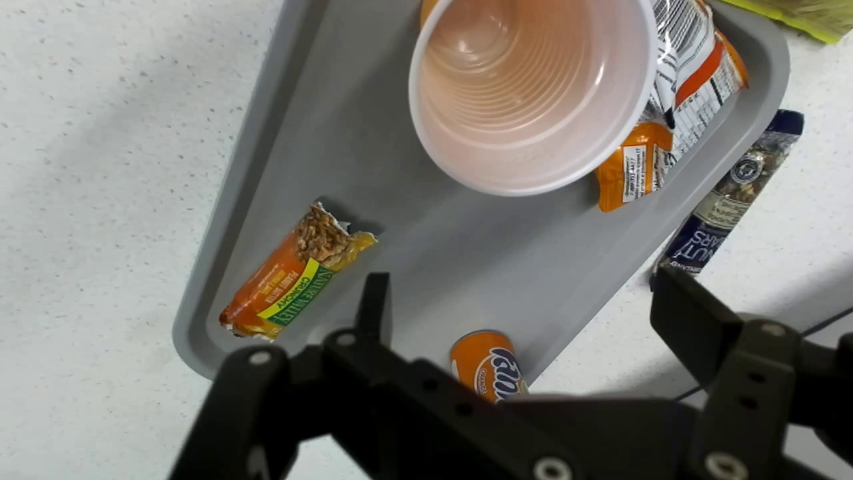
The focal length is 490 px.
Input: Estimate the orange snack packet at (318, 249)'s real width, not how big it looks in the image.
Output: 0.042 m
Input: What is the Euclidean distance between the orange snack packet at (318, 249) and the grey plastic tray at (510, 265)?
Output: 0.152 m
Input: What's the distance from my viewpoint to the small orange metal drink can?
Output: 0.389 m
